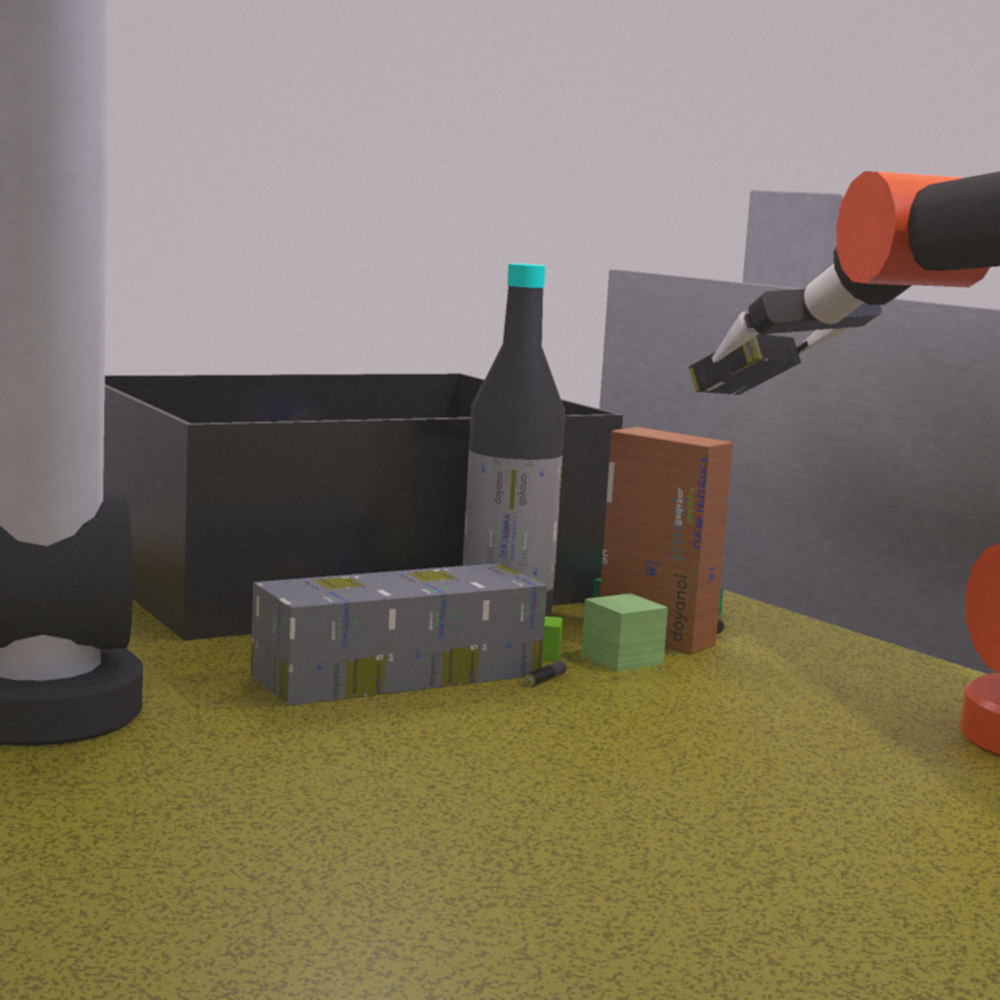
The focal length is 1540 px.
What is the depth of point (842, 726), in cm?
108.6
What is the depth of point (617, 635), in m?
1.181
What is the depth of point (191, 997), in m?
0.673
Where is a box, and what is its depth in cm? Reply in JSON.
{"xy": [745, 365], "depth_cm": 146.1}
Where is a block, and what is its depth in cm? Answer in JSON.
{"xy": [624, 632], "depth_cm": 118.0}
